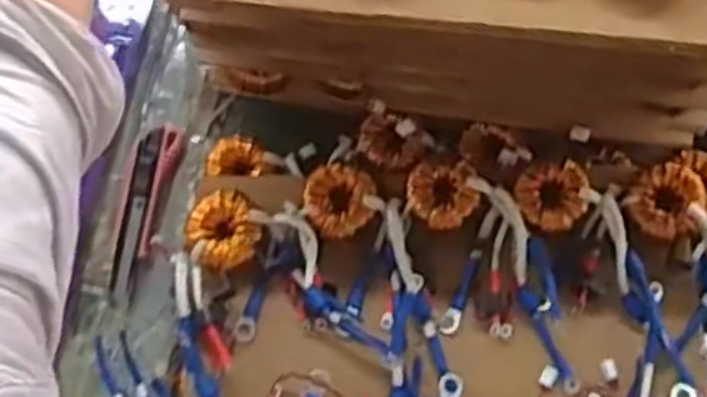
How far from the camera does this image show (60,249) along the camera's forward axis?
14.31 inches

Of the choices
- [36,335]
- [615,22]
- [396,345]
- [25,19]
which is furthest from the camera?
[396,345]

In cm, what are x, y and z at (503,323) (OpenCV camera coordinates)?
(11.6, 9.6, 69.1)

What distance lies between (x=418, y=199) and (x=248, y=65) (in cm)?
16.9

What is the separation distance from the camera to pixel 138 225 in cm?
75.7

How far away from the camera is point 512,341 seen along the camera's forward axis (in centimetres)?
69.2

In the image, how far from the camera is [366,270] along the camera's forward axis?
2.328 feet

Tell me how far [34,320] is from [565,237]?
18.57 inches

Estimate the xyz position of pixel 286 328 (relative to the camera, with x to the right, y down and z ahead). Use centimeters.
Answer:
(-5.2, 10.0, 70.1)

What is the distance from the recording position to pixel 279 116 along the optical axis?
797 millimetres

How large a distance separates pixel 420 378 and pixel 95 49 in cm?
38.1

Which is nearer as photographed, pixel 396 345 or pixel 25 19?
pixel 25 19

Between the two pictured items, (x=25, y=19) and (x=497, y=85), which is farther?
(x=497, y=85)

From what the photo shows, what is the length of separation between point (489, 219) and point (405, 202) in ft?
0.228

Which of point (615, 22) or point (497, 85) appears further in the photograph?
point (497, 85)

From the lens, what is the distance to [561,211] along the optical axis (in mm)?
688

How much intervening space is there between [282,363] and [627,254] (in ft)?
0.910

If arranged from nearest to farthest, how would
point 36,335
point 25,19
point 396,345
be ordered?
point 36,335 → point 25,19 → point 396,345

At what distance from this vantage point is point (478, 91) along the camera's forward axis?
70.9cm

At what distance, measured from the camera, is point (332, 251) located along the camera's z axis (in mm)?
717

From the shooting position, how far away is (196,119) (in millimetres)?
787

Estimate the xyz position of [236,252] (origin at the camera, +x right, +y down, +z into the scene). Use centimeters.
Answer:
(-8.9, 4.1, 68.7)

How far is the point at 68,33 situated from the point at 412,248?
391 mm
